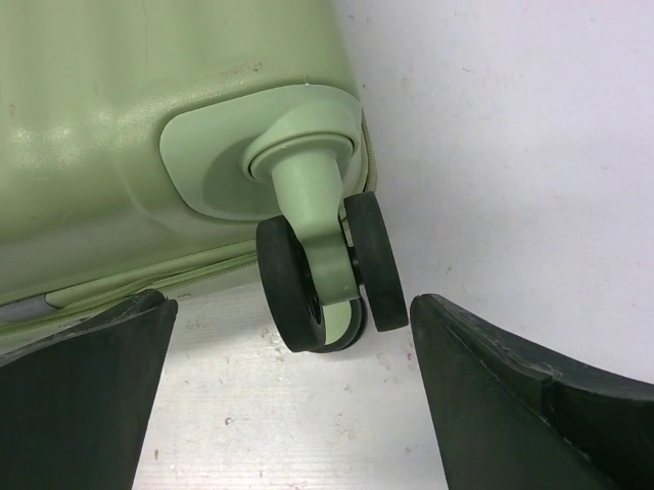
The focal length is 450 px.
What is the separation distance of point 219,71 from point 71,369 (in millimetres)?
101

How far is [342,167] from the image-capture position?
0.166 m

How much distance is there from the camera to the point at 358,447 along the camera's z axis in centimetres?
32.9

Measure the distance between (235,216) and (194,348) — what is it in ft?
0.687

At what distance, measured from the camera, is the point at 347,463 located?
1.072 feet

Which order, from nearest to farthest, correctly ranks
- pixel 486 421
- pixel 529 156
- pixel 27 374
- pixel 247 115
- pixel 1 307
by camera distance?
pixel 27 374
pixel 486 421
pixel 247 115
pixel 1 307
pixel 529 156

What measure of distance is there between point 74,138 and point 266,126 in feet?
0.216

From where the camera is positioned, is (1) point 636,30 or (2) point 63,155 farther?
(1) point 636,30

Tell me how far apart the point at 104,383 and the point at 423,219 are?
305 millimetres

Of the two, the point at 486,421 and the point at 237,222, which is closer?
the point at 486,421

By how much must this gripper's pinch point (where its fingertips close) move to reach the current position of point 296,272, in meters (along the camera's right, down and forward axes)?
(0.002, -0.009, 0.006)

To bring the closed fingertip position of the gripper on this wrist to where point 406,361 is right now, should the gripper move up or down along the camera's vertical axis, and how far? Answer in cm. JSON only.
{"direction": "down", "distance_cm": 7.1}

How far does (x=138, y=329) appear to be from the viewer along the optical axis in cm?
11.7

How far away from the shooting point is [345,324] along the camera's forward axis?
0.330 metres

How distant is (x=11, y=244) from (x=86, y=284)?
2.71 inches

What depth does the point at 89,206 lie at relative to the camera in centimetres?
15.6

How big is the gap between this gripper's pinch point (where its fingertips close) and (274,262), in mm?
13

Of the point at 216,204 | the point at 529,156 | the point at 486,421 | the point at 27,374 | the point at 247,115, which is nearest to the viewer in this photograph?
the point at 27,374

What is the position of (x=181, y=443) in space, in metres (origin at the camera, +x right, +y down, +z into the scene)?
(-0.114, 0.156, 0.339)

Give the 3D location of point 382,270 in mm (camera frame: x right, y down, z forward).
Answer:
(19, 8, 152)

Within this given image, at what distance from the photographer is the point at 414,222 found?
0.368m

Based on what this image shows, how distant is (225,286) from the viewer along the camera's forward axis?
367mm

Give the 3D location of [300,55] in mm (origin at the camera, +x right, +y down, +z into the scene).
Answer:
(-9, -62, 144)

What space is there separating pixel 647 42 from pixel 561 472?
17.61 inches

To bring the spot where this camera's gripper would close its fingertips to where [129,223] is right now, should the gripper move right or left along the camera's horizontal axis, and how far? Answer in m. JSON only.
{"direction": "left", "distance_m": 0.065}

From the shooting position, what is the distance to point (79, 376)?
0.085 meters

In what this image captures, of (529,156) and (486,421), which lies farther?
(529,156)
